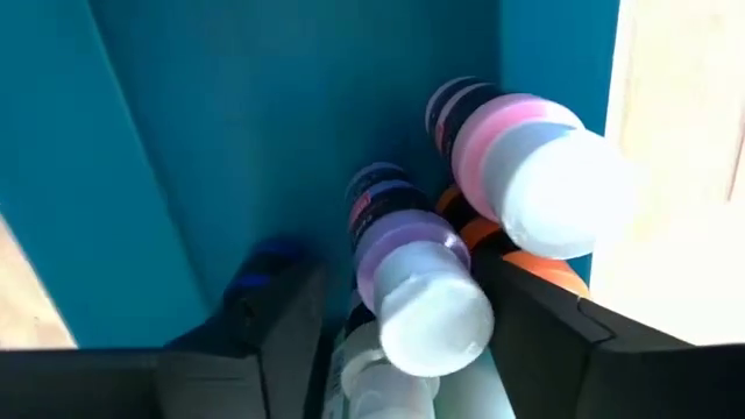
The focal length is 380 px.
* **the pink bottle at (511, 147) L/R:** right
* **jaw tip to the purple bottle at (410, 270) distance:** 28 millimetres
